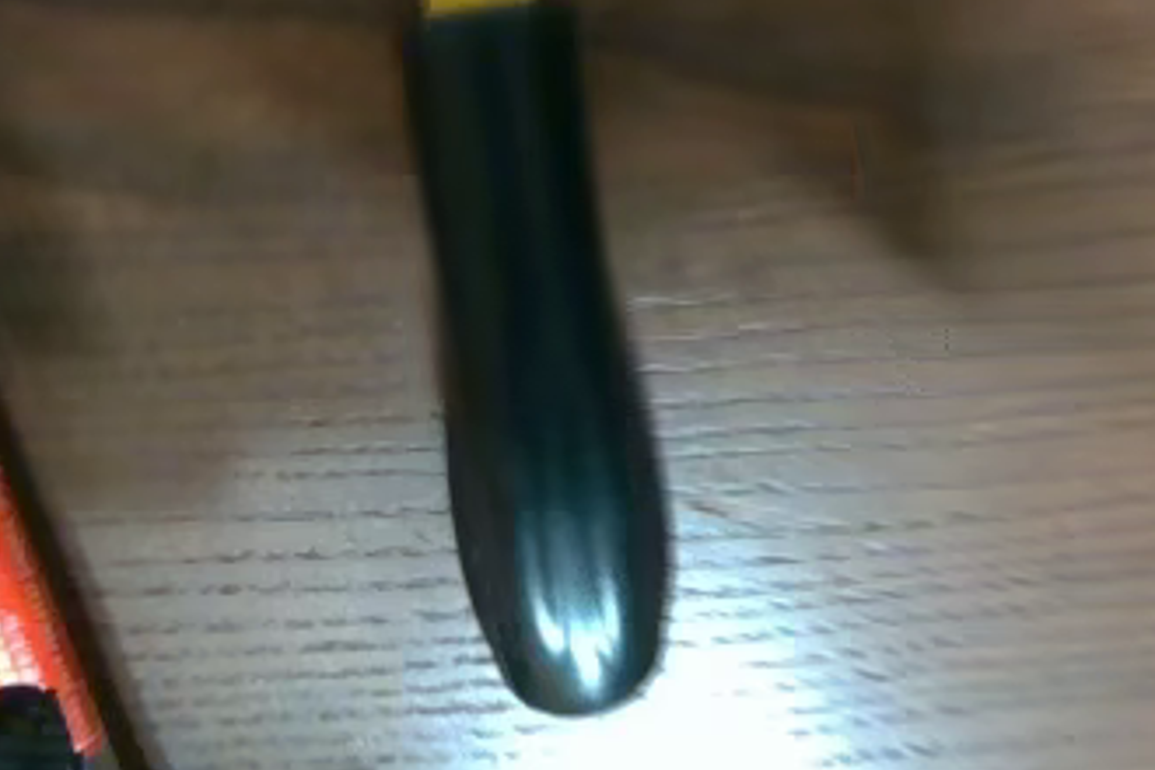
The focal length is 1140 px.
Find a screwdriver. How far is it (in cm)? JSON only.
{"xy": [551, 449], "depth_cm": 11.6}
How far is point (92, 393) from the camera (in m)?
0.130
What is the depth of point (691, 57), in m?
0.127
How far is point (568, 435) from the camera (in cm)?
11.7
